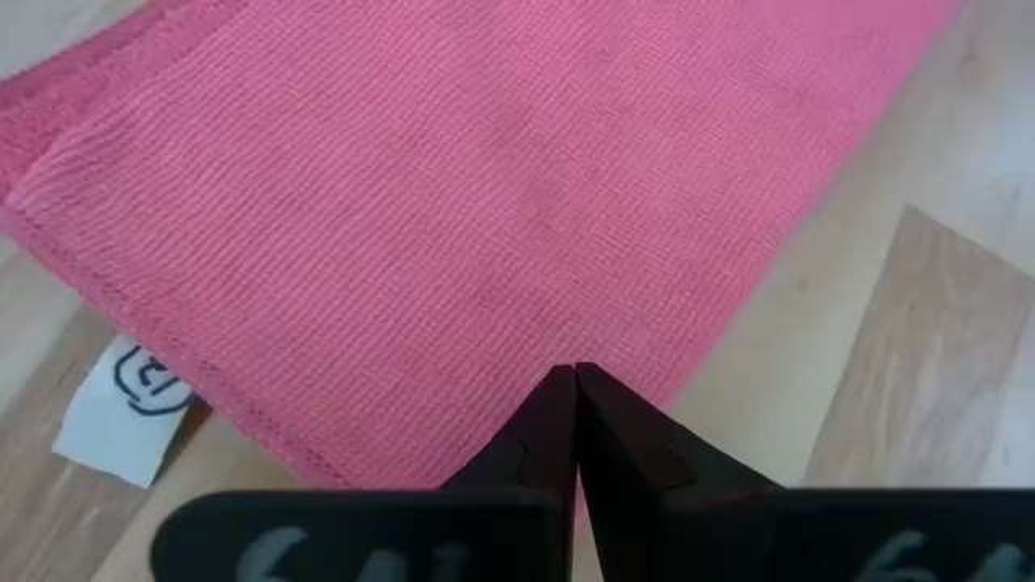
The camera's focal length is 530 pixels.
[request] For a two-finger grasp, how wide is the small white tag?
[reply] roughly 23 millimetres
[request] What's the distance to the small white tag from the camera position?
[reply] Close to 111 millimetres.
